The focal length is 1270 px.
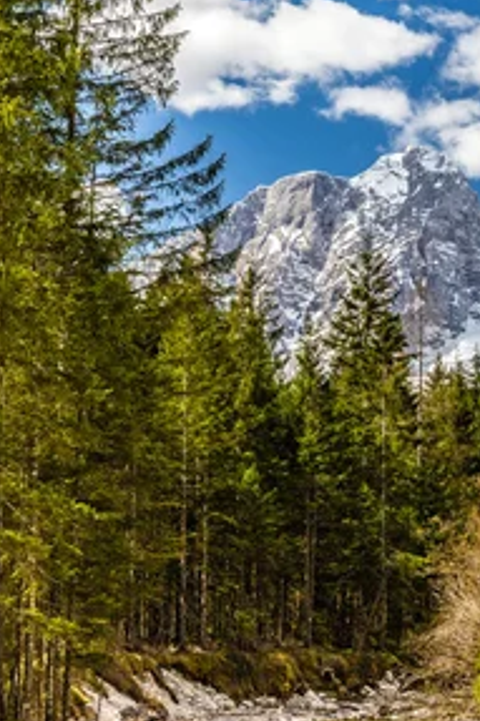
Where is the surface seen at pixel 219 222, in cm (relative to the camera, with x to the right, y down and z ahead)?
(-51, -358, 3321)

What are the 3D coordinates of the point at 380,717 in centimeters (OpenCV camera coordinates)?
(504, 1281, 4471)

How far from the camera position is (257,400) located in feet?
204

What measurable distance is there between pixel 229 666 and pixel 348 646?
62.7 ft

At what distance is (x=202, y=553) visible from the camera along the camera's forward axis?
52954 mm

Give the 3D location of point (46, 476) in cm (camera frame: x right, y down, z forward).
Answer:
(-335, 201, 2214)

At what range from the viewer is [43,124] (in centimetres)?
2322

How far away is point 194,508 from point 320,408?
1364 cm

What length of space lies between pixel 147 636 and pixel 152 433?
15792mm

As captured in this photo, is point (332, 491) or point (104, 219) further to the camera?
point (332, 491)

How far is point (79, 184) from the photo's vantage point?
22496mm

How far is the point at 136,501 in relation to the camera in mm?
40069

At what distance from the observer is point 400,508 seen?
6513cm

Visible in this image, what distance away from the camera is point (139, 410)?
1173 inches

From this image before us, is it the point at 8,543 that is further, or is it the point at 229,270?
the point at 229,270

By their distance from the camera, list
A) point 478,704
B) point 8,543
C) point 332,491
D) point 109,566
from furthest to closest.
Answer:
point 332,491 > point 478,704 > point 109,566 > point 8,543

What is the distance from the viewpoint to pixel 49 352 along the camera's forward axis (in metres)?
19.9

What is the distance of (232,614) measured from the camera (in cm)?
5921

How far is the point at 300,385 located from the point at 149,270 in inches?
1548

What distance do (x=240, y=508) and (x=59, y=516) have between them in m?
36.1

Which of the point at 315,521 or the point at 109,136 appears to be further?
the point at 315,521

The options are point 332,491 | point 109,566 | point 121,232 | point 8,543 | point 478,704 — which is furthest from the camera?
point 332,491

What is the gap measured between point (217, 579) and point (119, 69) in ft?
112
